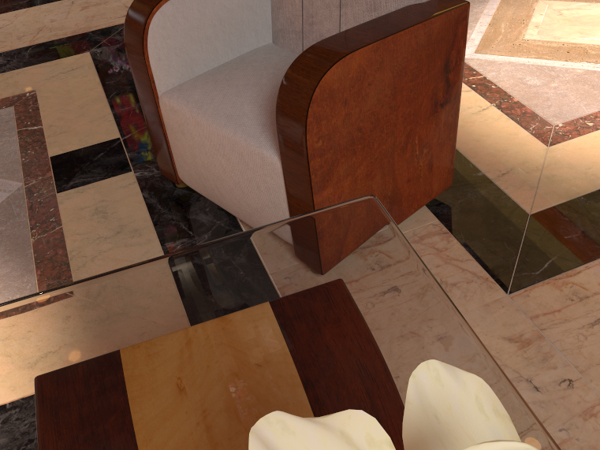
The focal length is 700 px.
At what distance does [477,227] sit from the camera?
74.4 inches

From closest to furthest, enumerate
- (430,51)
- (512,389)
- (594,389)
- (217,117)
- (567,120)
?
(512,389)
(594,389)
(430,51)
(217,117)
(567,120)

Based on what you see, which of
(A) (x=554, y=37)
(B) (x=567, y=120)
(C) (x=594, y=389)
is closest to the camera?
(C) (x=594, y=389)

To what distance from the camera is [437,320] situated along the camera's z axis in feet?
3.28

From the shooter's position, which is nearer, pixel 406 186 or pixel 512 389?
pixel 512 389

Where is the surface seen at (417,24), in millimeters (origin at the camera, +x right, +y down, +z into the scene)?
(268, -459, 1574)

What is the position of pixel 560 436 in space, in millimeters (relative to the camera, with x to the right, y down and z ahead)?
(519, 420, 1378)

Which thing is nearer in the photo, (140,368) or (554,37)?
(140,368)

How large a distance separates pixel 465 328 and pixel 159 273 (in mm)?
495

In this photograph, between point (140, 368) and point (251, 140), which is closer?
point (140, 368)

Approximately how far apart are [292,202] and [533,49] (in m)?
1.49

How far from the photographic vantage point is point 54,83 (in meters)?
2.86

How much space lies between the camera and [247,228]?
200 cm

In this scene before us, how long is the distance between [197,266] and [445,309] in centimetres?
41

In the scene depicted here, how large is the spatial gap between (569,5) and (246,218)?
1.90m

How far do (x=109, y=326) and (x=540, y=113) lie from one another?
5.65ft

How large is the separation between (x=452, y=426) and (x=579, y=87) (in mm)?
2277

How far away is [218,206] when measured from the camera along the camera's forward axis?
2096 mm

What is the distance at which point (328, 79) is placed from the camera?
1443 mm

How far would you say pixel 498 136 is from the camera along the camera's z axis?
2214 millimetres

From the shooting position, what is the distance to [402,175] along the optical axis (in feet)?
5.84

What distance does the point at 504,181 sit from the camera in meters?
2.03

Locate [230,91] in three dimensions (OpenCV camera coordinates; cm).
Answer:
(-18, -35, 184)
